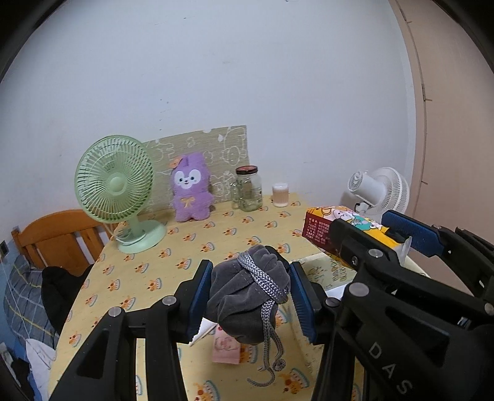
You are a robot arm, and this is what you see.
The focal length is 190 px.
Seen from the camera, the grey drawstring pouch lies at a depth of one hundred one millimetres.
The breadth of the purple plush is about one hundred twenty millimetres.
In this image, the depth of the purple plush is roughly five hundred eighty-five millimetres.
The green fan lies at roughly three hundred forty-eight millimetres from the camera.
